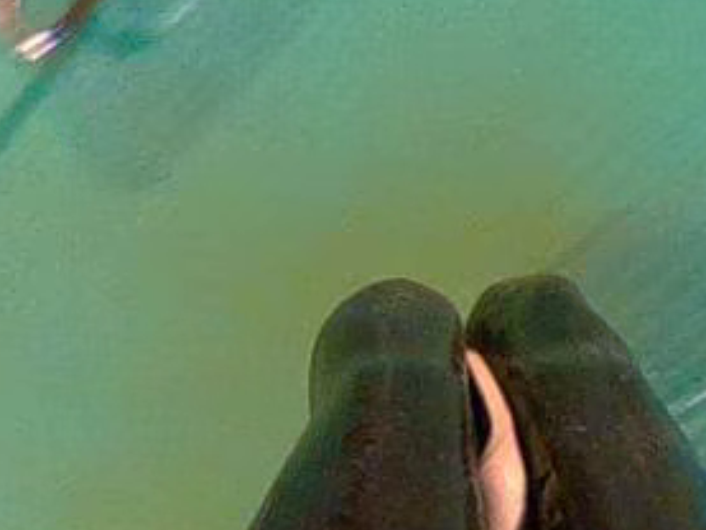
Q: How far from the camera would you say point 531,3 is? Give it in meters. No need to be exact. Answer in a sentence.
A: The distance from the camera to point 531,3 is 0.13 m.
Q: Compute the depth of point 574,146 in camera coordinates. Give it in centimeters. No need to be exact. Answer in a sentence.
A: Looking through the camera, point 574,146 is about 12 cm away.
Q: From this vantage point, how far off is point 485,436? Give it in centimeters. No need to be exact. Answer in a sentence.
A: Looking through the camera, point 485,436 is about 8 cm away.
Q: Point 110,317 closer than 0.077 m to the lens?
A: no
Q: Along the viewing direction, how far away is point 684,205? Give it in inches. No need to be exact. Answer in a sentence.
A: The estimated depth of point 684,205 from the camera is 5 in.
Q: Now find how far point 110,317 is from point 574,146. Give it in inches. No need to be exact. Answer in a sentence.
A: Going straight from point 574,146 to point 110,317 covers 3 in.
